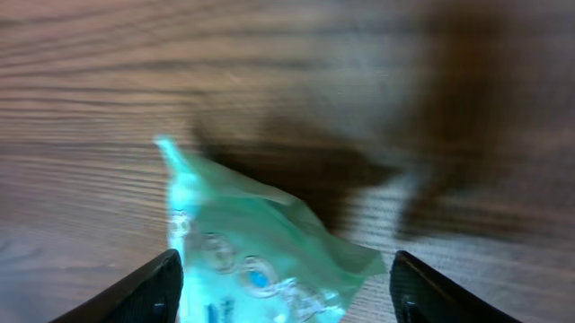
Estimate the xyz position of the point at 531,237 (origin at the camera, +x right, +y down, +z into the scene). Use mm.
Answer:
(75, 23, 88)

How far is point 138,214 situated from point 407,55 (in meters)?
0.15

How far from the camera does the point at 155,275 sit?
3.05 inches

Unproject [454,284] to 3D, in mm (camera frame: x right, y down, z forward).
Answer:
(40, 30, 69)

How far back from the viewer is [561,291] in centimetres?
9.1

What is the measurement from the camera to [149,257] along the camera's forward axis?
172 mm

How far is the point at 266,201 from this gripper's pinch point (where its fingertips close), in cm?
2.2

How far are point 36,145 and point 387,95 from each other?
0.629 ft

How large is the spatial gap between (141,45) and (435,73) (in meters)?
0.10

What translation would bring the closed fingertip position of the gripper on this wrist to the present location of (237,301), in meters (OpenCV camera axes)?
(-0.015, 0.012, 0.000)

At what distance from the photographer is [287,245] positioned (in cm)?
9.3

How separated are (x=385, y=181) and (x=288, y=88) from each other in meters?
0.04

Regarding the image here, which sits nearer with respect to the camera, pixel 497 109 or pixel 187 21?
pixel 497 109

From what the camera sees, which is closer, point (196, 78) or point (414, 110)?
point (414, 110)

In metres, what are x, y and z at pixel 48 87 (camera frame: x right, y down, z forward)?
(-0.116, -0.036, 0.141)

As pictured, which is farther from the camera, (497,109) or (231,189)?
(231,189)

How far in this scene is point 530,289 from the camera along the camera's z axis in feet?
0.31

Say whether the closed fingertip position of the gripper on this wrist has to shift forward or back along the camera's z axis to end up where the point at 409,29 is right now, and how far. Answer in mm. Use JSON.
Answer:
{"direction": "back", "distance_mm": 18}

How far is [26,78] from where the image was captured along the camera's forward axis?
14.4 cm

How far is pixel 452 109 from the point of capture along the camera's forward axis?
0.266 feet

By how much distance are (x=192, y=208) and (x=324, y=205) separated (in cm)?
4.8

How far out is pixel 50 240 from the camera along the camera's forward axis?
0.21 meters

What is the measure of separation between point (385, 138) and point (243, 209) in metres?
0.05

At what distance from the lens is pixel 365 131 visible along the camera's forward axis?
0.09 m

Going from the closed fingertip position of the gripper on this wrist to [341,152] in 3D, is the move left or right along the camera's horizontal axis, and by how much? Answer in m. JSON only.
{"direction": "right", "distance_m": 0.020}
